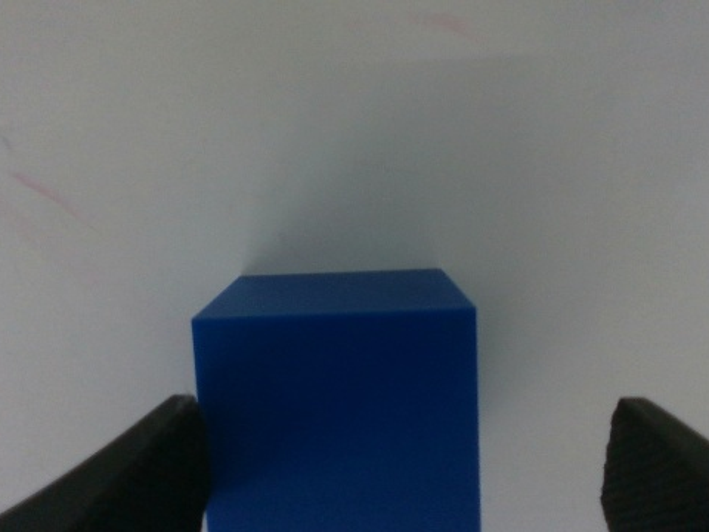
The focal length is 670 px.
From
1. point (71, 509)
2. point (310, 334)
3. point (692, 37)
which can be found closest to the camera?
point (71, 509)

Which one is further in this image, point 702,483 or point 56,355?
point 56,355

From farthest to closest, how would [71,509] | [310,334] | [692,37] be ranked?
1. [692,37]
2. [310,334]
3. [71,509]

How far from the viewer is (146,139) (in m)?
0.162

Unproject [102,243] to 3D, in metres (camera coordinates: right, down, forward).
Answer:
(-0.062, -0.006, 0.168)

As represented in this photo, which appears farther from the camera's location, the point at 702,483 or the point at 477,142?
the point at 477,142

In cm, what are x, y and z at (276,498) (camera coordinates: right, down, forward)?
(-1.4, 4.3, 12.4)

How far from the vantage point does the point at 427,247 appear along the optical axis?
164mm

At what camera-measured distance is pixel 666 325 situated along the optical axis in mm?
168

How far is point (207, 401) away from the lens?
120 mm

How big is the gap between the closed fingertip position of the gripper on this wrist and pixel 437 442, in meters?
0.007

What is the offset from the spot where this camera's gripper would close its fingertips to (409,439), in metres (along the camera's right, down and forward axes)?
(0.001, 0.000, 0.004)

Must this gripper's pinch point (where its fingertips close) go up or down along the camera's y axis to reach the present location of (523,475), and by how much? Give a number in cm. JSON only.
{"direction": "down", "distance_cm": 2.4}

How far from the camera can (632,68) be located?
158 millimetres

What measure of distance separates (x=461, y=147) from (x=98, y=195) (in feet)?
0.292

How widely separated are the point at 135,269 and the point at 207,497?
0.068 meters

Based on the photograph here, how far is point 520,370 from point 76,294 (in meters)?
0.114

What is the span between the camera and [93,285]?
169 mm

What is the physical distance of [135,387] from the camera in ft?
0.572

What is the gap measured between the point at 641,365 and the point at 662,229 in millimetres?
35

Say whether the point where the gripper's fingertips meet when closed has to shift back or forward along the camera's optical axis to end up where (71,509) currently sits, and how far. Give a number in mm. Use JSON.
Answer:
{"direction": "back", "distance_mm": 40}

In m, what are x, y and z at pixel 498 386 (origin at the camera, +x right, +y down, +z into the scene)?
(0.037, 0.031, 0.172)

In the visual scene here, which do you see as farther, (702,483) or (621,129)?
(621,129)

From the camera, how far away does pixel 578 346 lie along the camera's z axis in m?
0.169

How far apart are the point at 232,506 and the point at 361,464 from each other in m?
0.025

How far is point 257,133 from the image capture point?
0.160 metres

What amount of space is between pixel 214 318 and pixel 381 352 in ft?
0.099
